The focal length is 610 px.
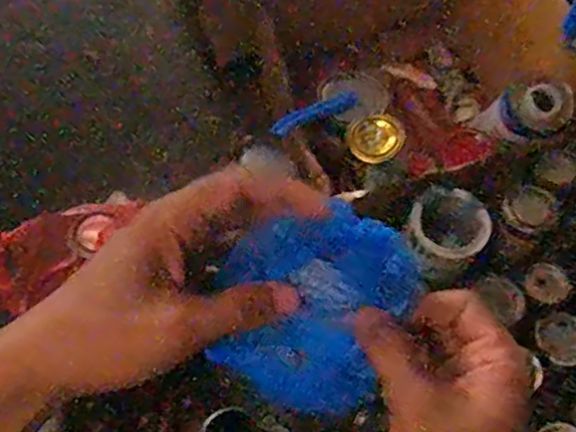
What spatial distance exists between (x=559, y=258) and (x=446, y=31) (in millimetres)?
373

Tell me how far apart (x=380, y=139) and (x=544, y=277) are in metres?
0.274

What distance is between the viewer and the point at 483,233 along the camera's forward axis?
2.477 feet

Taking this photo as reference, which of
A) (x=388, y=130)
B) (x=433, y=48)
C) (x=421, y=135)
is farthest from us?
(x=433, y=48)

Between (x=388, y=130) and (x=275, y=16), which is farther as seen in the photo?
(x=275, y=16)

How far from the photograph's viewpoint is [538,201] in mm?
758

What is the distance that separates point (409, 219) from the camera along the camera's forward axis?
780mm

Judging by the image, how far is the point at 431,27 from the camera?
939 mm

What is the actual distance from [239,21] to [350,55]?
0.603 feet

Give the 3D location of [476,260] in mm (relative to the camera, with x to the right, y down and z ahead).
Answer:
(231, 54, 750)

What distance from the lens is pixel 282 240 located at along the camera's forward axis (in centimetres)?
32.7

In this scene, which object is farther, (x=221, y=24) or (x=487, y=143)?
(x=221, y=24)

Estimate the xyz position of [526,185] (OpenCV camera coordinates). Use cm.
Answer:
(29.4, -3.7, 75.6)

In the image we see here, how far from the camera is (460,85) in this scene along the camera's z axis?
90.7 centimetres

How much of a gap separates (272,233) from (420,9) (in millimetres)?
738

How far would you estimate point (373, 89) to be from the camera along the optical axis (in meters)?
0.981

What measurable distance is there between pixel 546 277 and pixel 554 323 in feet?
0.189

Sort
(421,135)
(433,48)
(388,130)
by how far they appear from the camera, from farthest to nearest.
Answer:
(433,48) → (421,135) → (388,130)

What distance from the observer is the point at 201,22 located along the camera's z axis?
3.174ft

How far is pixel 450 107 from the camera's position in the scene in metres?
0.920

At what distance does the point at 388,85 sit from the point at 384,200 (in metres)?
0.263

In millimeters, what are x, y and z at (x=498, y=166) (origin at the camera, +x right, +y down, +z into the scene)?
(262, -61, 764)

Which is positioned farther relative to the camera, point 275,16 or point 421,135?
point 275,16
